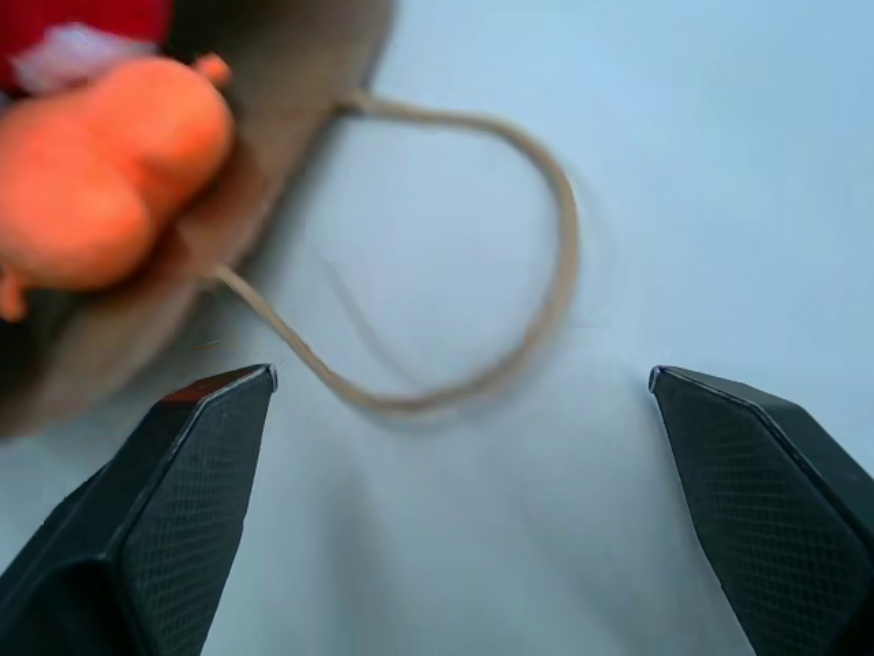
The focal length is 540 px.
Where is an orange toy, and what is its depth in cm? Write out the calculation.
Position in the image: (104, 160)
Edge pixels: (76, 90), (140, 263)
Apparent span = √((140 − 76)² + (263 − 90)²) = 184 px
Physical span ≈ 5.1 cm
Depth = focal length × physical span ÷ apparent span = 540 × 5.1 ÷ 184 = 15.0 cm
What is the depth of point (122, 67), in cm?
14.9
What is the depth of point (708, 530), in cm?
8.2
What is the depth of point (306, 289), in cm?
14.6
